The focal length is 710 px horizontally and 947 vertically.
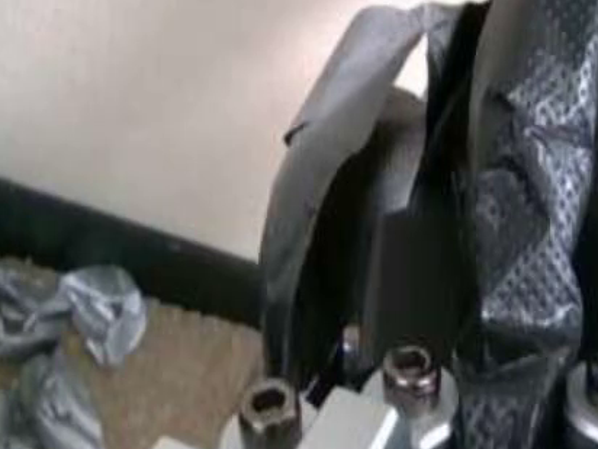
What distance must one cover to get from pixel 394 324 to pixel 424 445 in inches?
0.73

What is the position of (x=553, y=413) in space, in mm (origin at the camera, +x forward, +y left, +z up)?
(96, -36, -20)

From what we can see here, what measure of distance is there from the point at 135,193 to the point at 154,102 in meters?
0.068

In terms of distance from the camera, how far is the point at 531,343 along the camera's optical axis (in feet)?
0.320

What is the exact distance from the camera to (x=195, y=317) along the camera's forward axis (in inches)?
21.85

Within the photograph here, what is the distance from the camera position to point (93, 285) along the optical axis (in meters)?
0.521

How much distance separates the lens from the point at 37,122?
0.446 m

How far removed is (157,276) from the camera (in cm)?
53.2

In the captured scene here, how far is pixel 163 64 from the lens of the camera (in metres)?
0.419

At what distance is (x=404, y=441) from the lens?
0.295ft

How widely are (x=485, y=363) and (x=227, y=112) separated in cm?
35.6

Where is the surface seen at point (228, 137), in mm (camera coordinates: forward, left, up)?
(457, 41, 42)

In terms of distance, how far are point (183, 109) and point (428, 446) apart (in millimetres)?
367

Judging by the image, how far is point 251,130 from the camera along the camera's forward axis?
0.453 meters

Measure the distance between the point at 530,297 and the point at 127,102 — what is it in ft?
1.208

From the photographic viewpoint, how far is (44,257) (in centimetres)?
51.4

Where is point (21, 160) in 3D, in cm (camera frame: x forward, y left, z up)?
(46.7, 16.8, 3.1)
